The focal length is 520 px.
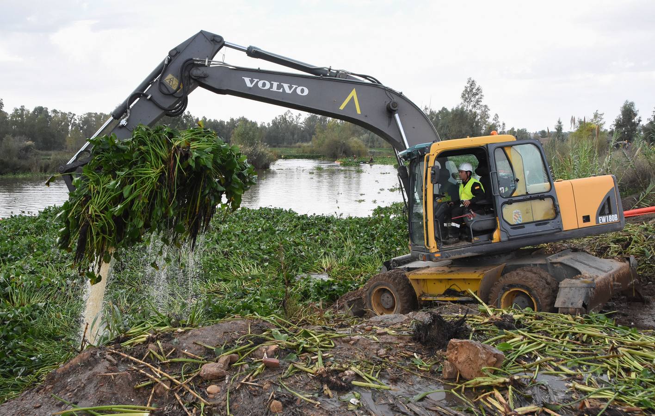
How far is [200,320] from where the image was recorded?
5160mm

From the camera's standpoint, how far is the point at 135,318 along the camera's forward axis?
5.57 m

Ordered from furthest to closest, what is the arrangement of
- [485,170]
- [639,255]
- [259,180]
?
[259,180] → [639,255] → [485,170]

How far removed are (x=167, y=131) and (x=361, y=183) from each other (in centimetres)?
2803

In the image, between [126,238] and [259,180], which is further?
[259,180]

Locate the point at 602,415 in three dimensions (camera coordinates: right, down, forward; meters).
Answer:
(1.78, 1.34, 3.34)

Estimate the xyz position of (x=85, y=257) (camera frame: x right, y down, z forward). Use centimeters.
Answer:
(-229, 47, 489)

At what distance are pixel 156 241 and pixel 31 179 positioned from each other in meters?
43.3

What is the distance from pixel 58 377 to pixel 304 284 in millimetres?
4840

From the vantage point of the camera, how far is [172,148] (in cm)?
488

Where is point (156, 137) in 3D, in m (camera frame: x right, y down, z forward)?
(-1.65, -0.69, 4.99)

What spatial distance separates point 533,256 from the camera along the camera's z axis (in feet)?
23.3

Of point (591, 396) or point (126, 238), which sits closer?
point (591, 396)

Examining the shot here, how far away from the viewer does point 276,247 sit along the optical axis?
10406 mm

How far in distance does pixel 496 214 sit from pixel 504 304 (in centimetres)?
113

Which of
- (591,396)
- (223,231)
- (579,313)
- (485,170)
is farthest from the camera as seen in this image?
(223,231)

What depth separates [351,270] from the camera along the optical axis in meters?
9.93

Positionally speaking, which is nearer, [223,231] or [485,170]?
[485,170]

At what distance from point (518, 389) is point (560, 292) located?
8.74ft

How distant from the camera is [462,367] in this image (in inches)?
151

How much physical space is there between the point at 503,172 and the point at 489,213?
591 millimetres

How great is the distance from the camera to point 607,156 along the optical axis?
13.0 metres

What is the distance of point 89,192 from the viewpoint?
4766 mm
